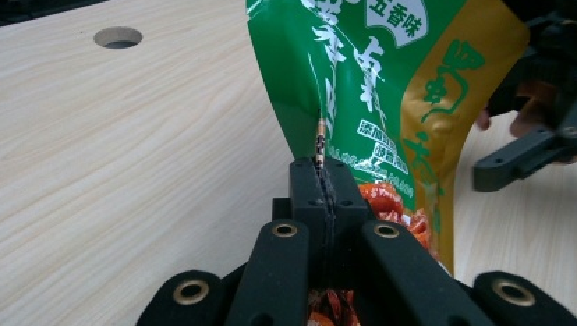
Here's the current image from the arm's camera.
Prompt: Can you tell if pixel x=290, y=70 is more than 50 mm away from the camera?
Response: Yes.

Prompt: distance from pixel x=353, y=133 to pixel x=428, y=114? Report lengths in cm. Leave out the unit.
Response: 6.2

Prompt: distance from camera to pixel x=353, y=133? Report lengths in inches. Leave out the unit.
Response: 5.1

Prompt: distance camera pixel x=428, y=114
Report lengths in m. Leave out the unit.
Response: 0.165

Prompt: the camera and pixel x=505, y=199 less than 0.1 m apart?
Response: No.

